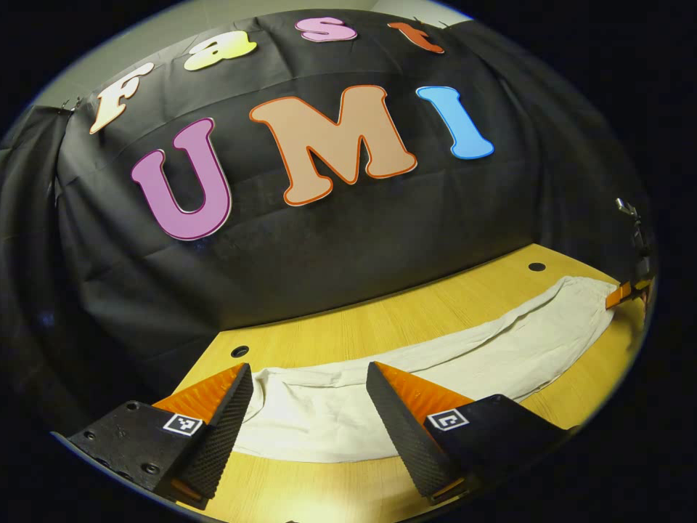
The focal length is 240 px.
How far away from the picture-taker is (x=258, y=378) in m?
0.358

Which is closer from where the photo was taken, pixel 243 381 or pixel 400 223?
pixel 243 381

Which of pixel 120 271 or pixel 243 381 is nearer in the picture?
pixel 243 381

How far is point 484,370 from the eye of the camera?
0.277 meters

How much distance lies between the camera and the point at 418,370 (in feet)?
1.046

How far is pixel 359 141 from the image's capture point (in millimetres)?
461

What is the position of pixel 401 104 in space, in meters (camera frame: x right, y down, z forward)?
(0.153, -0.432, 0.439)

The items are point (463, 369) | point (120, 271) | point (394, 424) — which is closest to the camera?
point (394, 424)

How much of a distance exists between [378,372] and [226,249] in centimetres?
49.4

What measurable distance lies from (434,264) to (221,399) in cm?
59.5

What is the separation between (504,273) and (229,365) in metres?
0.743

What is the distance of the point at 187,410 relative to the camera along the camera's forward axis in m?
0.064

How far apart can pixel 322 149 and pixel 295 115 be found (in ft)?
0.372

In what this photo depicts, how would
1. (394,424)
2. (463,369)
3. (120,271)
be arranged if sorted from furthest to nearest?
1. (120,271)
2. (463,369)
3. (394,424)

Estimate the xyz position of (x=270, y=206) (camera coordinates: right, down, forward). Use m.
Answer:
(-0.169, -0.140, 0.479)

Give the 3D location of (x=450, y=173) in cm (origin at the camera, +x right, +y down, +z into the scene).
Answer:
(27.1, -25.1, 51.9)

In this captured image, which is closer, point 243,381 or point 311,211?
point 243,381

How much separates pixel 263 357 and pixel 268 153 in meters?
0.519

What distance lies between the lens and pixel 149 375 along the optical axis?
0.521 meters

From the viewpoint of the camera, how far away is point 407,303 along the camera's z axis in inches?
21.58

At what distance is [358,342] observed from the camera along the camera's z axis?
0.451 metres

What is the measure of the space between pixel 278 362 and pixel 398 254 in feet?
1.314

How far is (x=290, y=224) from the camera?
0.503 metres
